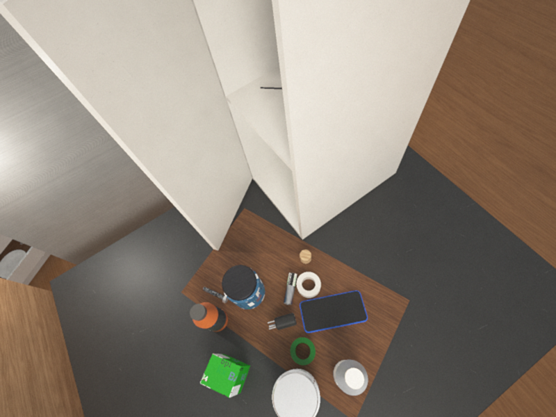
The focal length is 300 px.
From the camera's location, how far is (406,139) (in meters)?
0.675

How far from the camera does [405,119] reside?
58.9cm

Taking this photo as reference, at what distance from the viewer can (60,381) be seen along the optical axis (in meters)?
0.677

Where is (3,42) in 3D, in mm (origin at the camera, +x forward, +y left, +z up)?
(484, 450, 273)

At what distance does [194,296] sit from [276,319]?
21.6 centimetres

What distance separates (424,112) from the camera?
2078mm

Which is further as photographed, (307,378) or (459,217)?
(459,217)

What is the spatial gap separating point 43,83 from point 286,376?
706mm

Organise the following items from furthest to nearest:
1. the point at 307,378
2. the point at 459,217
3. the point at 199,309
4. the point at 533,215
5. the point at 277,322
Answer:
the point at 533,215, the point at 459,217, the point at 277,322, the point at 199,309, the point at 307,378

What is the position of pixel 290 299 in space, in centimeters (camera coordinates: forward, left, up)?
(66.8, -2.8, -20.5)

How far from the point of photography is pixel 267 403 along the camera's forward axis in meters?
0.601

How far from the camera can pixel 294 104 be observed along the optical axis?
1.186 ft

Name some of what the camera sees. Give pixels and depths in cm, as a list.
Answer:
- phone (333, 311): 65.7 cm
- jar (243, 287): 60.0 cm
- bottle (350, 377): 48.8 cm

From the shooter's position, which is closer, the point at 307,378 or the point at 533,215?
the point at 307,378

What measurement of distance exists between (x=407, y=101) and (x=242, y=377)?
62.0cm

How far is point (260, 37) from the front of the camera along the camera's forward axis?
53.3cm

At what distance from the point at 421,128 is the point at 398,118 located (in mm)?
1678

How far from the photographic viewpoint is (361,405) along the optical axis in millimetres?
580
